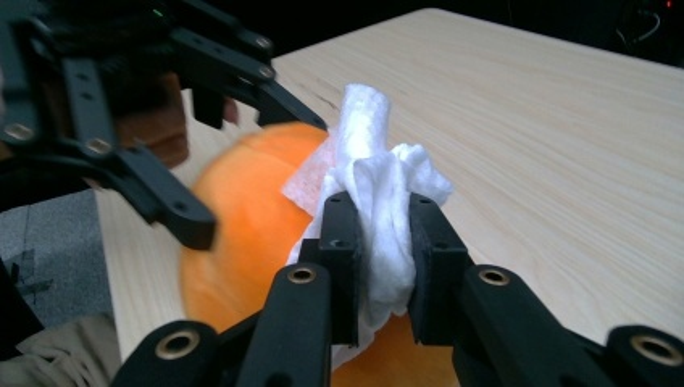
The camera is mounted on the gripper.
Tell me which of the white wipe @ x=379, y=186 and pixel x=29, y=78 sits nearer to the lens. Answer in a sentence. -> The white wipe @ x=379, y=186 and pixel x=29, y=78 differ in depth, and the closer of them is the white wipe @ x=379, y=186.
Is the camera more than 38 cm away from pixel x=328, y=44? -> yes
Please report the distance between the lens and pixel x=550, y=110. Measure in centimetres. Answer in a sentence. -> The estimated depth of pixel x=550, y=110 from the camera is 36.0 cm.
What's the camera's distance to pixel x=260, y=78? Measure in centimetres. Tell me briefly. -> In camera coordinates, pixel x=260, y=78 has a depth of 15.6 cm.
Depth to pixel x=615, y=181, please. Measure in centimetres. Tell me briefly. -> The range from the camera to pixel x=615, y=181 is 27.7 cm.
Quick one: depth of pixel x=197, y=57? Measure in centimetres. Answer in a sentence. -> The estimated depth of pixel x=197, y=57 from the camera is 15.8 cm.
How far back from the lens is pixel x=113, y=79? Measure in centimetres. Tell me briefly. -> Pixel x=113, y=79 is at a depth of 15.0 cm.
Pixel x=550, y=110 is how far from the white wipe @ x=379, y=186? Measure in centimetres. Answer in a sentence. -> A straight line from the white wipe @ x=379, y=186 to pixel x=550, y=110 would be 34.8 cm long.
